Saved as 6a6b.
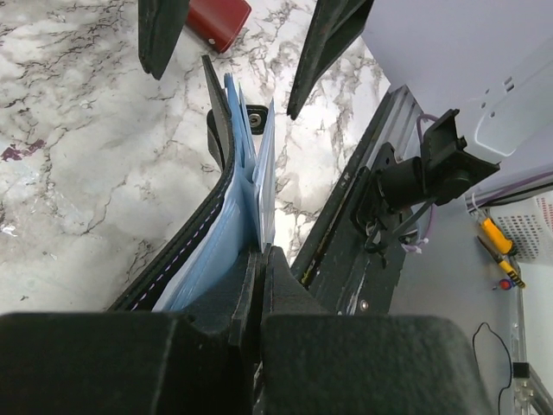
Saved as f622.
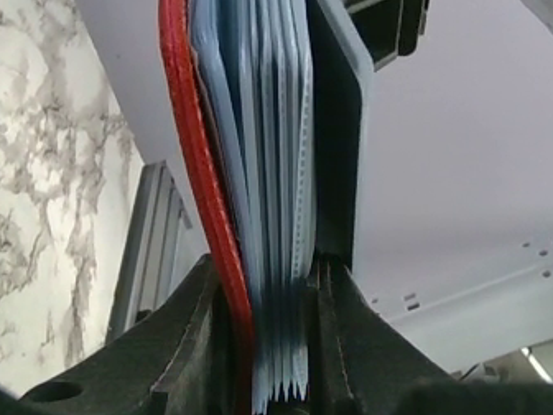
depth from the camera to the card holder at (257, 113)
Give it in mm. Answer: 102 mm
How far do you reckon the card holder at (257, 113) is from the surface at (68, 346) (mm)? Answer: 333 mm
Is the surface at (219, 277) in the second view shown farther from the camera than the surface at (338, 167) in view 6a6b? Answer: no
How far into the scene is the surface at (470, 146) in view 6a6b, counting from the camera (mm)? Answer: 353 mm
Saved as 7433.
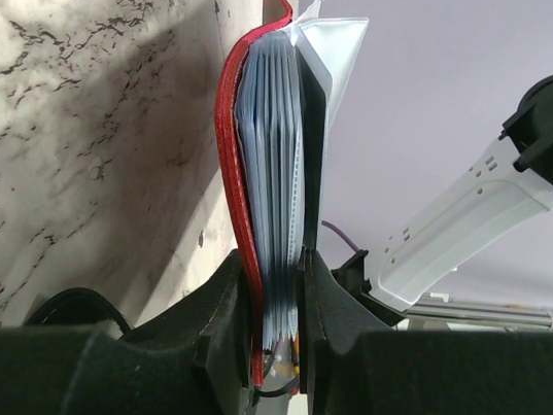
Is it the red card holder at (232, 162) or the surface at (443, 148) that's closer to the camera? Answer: the red card holder at (232, 162)
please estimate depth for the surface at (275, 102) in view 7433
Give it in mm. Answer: 99 mm
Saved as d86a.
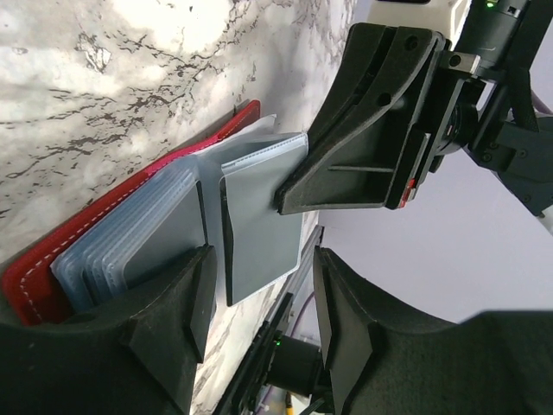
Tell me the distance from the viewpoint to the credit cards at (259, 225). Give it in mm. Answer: 171 mm
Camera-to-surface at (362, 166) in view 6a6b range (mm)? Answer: 482 mm
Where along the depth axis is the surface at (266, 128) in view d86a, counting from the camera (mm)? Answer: 187 mm
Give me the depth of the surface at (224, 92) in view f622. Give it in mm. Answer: 96 mm
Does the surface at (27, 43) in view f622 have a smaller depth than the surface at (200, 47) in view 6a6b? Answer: no
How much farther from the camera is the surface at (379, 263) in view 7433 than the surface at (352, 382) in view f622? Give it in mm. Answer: 337 mm
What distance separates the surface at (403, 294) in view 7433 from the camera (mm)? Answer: 403 mm
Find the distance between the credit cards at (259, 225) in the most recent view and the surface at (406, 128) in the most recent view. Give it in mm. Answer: 102 mm
